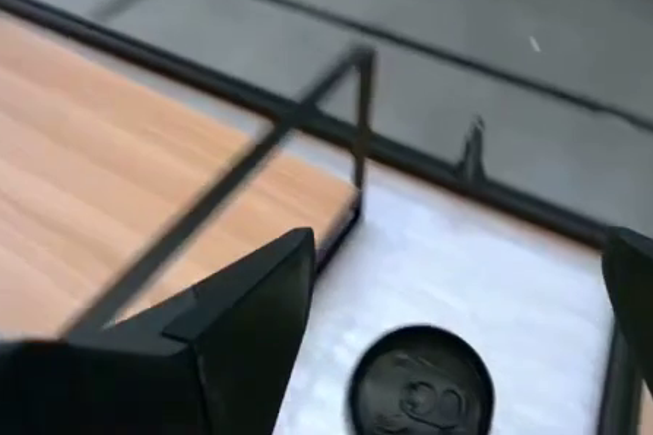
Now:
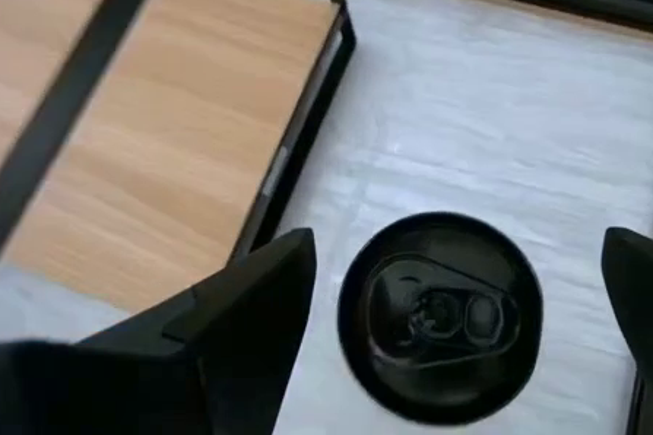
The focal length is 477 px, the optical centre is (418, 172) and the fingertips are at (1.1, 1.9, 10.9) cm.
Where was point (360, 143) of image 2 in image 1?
[348, 300]
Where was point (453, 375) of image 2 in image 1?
out of view
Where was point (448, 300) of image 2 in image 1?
[426, 391]
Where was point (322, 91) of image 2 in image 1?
[327, 252]
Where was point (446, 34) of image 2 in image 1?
[433, 225]
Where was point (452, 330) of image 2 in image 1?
[427, 413]
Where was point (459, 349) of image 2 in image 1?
[431, 426]
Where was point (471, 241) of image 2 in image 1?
[446, 349]
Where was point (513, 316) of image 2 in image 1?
[473, 406]
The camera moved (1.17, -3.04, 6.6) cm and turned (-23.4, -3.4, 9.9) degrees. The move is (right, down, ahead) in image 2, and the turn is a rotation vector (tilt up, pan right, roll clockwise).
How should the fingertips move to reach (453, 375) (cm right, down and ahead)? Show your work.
Same point in image 1: out of view, so can't triangulate
Estimated depth: about 12.4 cm
Right of the camera = (x - centre x) * depth / focal length = (453 - 418) * 12.4 / 477 = 0.9 cm
Down from the camera = (y - centre y) * depth / focal length = (375 - 172) * 12.4 / 477 = 5.3 cm
Offset = (right, down, depth) - fingertips = (0.9, 5.3, 12.4) - (1.1, 1.9, 10.9) = (-0.2, 3.4, 1.5) cm
Between the fingers? no
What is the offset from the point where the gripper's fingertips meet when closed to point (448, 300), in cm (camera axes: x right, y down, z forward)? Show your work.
Same point in image 1: (426, 391)
Lens distortion: small
Without the rotation = (426, 391) rotated by (23.4, 3.4, -9.9) degrees = (471, 177)
Parallax in y = 177 - 300 = -123 px
Pixels from centre = 177 - 172 = 5 px
Depth = (focal length * move down - pixels from centre * move ahead) / parallax = (477 * (-3.04) - 5 * 6.6) / (-123) = (-1450.08 - 33) / (-123) = -1483.08 / (-123) = 12.1 cm
Right of the camera = (x - centre x) * depth / focal length = (448 - 418) * 12.1 / 477 = 0.8 cm
Down from the camera = (y - centre y) * depth / focal length = (300 - 172) * 12.1 / 477 = 3.2 cm
Offset = (right, down, depth) - fingertips = (0.8, 3.2, 12.1) - (1.1, 1.9, 10.9) = (-0.3, 1.3, 1.2) cm
Between the fingers? maybe
